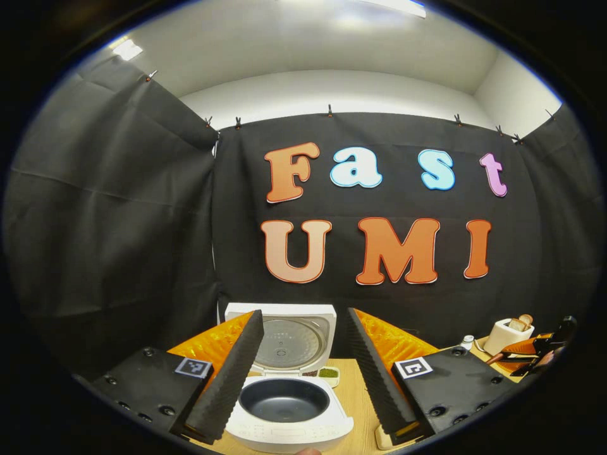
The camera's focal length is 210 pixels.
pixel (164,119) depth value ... 62.4 cm
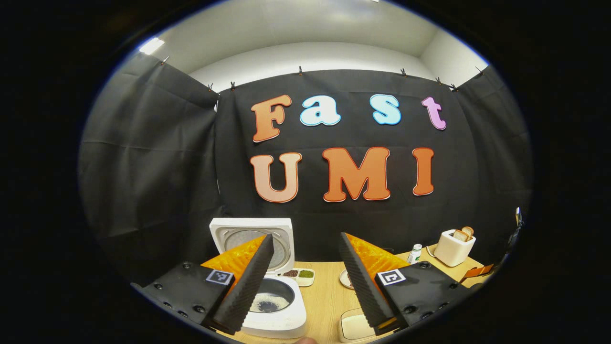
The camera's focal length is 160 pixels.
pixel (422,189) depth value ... 69.3 cm
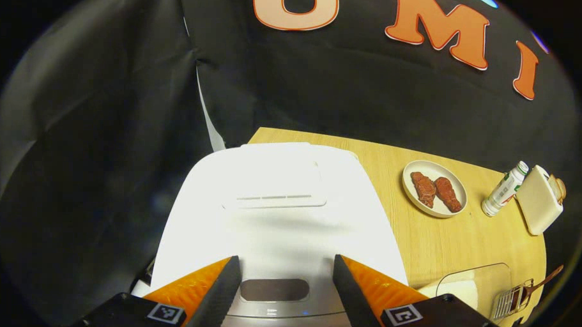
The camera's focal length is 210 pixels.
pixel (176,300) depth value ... 7.4 cm
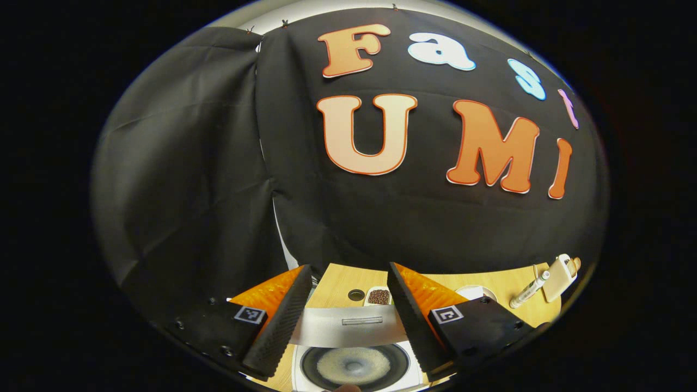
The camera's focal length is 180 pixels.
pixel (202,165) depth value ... 42.0 cm
